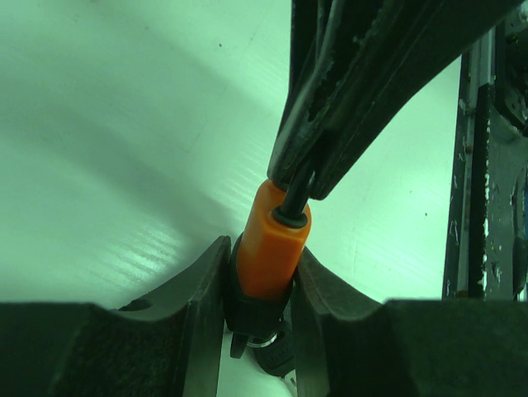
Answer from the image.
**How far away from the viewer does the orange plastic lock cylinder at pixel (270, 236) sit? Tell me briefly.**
Close to 0.099 m.

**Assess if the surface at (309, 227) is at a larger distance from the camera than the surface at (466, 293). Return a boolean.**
False

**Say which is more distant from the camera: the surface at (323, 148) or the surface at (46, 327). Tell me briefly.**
The surface at (323, 148) sits farther back.

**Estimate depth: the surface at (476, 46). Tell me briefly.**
About 0.381 m.

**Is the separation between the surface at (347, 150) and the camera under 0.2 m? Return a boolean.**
True

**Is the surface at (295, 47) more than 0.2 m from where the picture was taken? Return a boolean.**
False

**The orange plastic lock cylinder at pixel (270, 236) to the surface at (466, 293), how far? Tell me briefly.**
About 0.220 m, straight-line.

